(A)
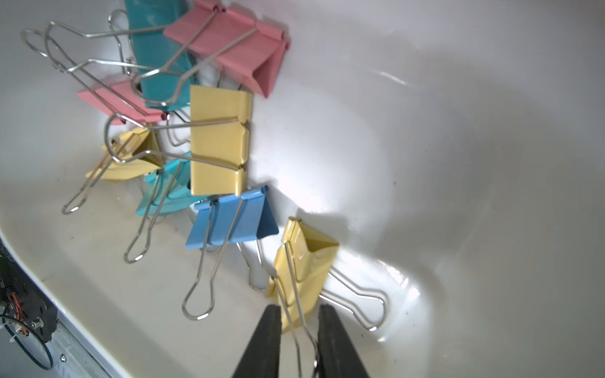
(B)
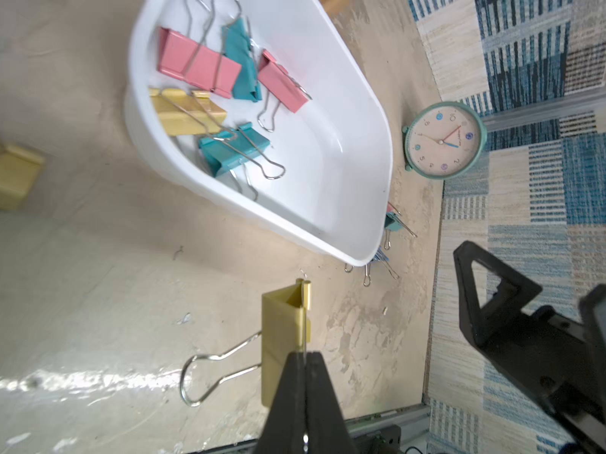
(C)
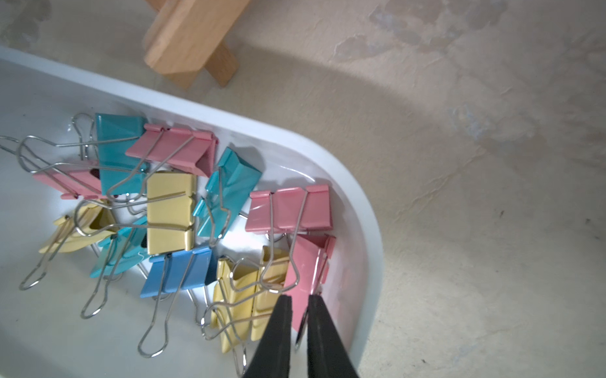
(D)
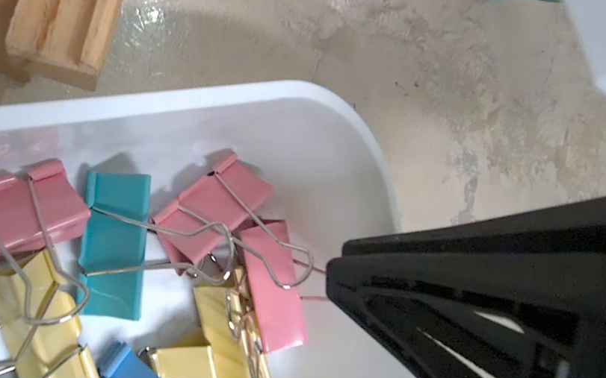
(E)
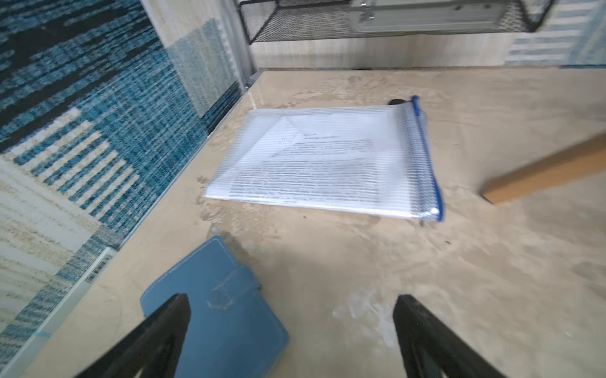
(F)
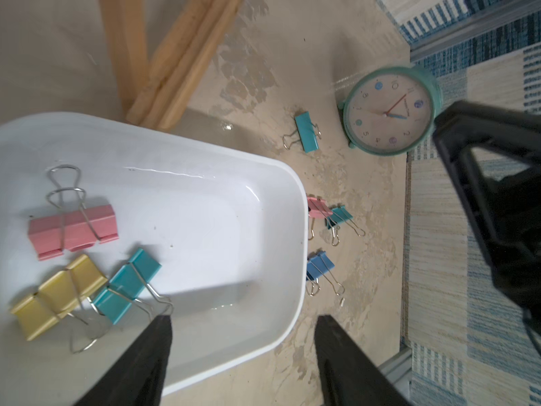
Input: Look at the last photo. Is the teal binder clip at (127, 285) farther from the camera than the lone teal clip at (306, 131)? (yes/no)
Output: no
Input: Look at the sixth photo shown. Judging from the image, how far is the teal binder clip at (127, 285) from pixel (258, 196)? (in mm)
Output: 157 millimetres
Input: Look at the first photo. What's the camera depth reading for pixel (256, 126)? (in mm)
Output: 128 millimetres
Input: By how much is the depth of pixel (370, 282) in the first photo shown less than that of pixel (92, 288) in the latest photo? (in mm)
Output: 25 millimetres
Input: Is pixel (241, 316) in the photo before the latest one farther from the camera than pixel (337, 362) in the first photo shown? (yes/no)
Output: yes
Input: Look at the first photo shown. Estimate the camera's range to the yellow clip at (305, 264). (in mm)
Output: 118 millimetres
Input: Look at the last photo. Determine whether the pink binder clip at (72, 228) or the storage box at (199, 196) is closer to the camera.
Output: the pink binder clip
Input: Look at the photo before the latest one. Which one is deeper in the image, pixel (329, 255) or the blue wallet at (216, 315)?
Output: pixel (329, 255)
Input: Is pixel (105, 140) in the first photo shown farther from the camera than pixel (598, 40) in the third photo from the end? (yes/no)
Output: yes
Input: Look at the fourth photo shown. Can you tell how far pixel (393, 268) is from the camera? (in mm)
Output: 178 millimetres
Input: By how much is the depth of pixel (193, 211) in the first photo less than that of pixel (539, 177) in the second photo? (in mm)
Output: 448 millimetres
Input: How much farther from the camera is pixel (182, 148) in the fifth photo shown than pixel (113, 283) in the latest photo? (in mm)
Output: 173 millimetres
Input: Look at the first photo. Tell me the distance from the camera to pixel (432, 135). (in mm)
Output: 97 millimetres
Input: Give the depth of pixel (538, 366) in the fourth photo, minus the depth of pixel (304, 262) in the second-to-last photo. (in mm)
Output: -26 millimetres
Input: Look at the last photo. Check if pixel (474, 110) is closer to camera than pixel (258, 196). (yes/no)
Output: yes
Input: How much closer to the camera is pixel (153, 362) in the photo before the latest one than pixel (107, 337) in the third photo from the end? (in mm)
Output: 105 millimetres
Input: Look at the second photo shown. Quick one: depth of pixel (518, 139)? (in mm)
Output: 643 millimetres
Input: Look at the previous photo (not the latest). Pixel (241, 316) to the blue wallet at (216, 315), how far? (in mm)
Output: 18 millimetres
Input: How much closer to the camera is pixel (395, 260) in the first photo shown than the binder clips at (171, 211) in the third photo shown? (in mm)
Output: 29 millimetres
